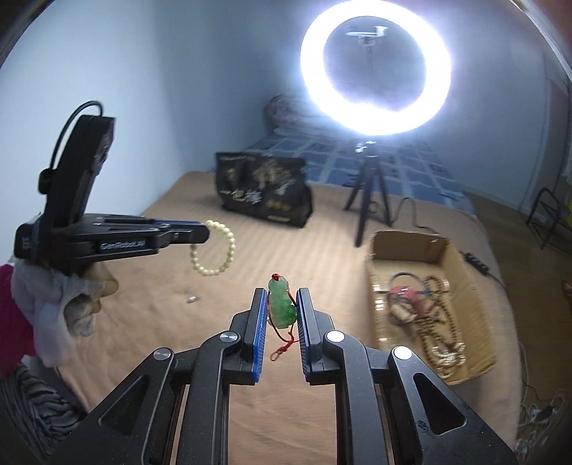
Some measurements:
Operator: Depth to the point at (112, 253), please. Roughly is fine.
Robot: 106 millimetres.
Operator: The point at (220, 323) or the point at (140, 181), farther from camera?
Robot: The point at (140, 181).
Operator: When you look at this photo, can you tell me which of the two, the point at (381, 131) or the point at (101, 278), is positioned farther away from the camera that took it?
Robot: The point at (381, 131).
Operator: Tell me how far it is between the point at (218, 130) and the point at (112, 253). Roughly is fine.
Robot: 871 millimetres.
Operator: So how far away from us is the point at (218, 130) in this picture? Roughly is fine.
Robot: 826 millimetres.
